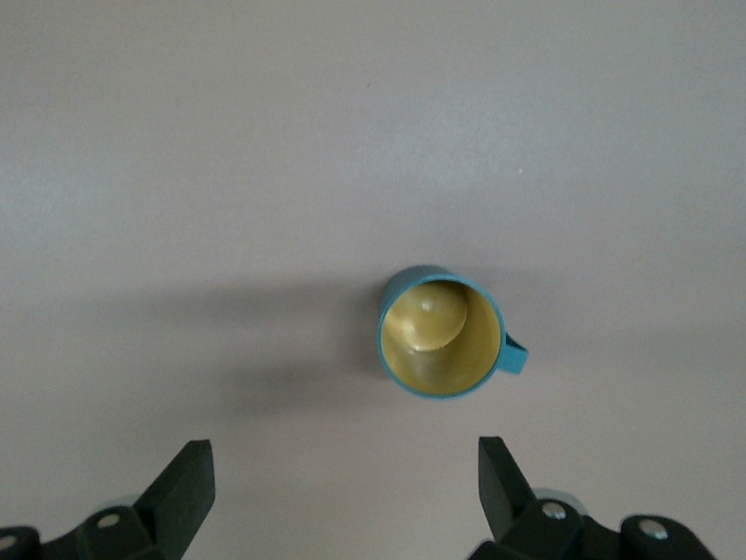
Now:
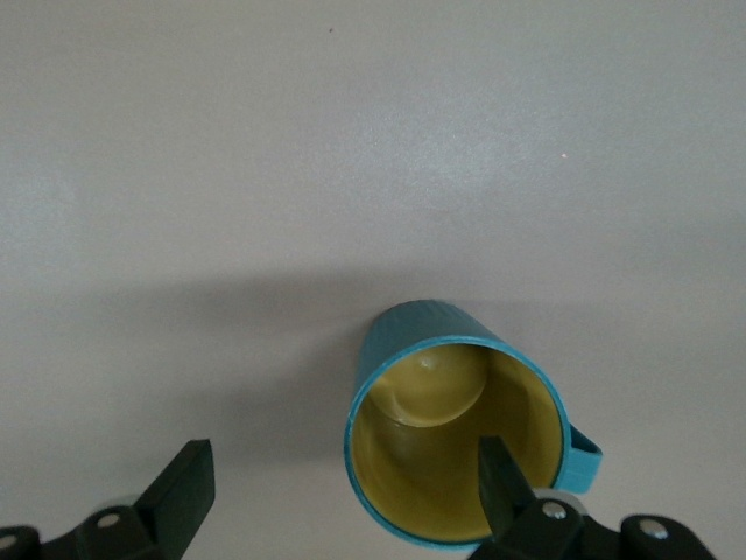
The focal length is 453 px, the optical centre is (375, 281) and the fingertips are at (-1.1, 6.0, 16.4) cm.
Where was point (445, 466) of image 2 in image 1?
[444, 369]
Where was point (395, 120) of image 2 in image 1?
[410, 145]
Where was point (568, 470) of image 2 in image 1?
[503, 358]
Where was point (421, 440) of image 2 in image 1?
[427, 359]
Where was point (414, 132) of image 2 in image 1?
[423, 152]
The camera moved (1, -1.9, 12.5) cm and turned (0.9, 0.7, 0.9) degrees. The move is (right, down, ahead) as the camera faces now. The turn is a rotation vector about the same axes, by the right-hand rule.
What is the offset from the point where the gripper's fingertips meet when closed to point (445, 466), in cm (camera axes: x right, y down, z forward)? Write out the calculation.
In image 1: (444, 369)
Lens distortion: small
Without the rotation = (444, 369) rotated by (-0.9, -0.7, -0.9) degrees = (440, 375)
Disparity in y = 375 - 466 = -91 px
Pixels from centre = 375 - 281 = 94 px
Depth = (focal length × move down - pixels from centre × move ahead) / disparity = (453 × (-1.9) - 94 × 12.5) / (-91) = (-860.7 - 1175) / (-91) = -2035.7 / (-91) = 22.4 cm
Right of the camera = (x - centre x) × depth / focal length = (445 - 375) × 22.4 / 453 = 3.5 cm
Down from the camera = (y - centre y) × depth / focal length = (466 - 281) × 22.4 / 453 = 9.1 cm
Offset = (right, down, depth) - fingertips = (3.5, 9.1, 22.4) - (-1.1, 6.0, 16.4) = (4.6, 3.1, 6.0) cm
Would closing now pinch that exact spot? no
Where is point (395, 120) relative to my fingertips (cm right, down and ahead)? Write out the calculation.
In image 1: (410, 145)
Lens distortion: small
Without the rotation = (410, 145) rotated by (-0.9, -0.7, -0.9) degrees = (402, 152)
Disparity in y = 152 - 120 = 32 px
Pixels from centre = 152 - 281 = -129 px
Depth = (focal length × move down - pixels from centre × move ahead) / disparity = (453 × (-1.9) - (-129) × 12.5) / 32 = (-860.7 - (-1612.5)) / 32 = 751.8 / 32 = 23.5 cm
Right of the camera = (x - centre x) × depth / focal length = (395 - 375) × 23.5 / 453 = 1.0 cm
Down from the camera = (y - centre y) × depth / focal length = (120 - 281) × 23.5 / 453 = -8.4 cm
Offset = (right, down, depth) - fingertips = (1.0, -8.4, 23.5) - (-1.1, 6.0, 16.4) = (2.1, -14.4, 7.1) cm
Would closing now pinch that exact spot? no
